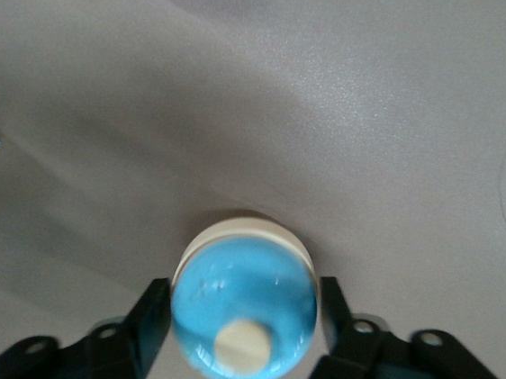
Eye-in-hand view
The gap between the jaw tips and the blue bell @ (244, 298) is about 0.044 meters.
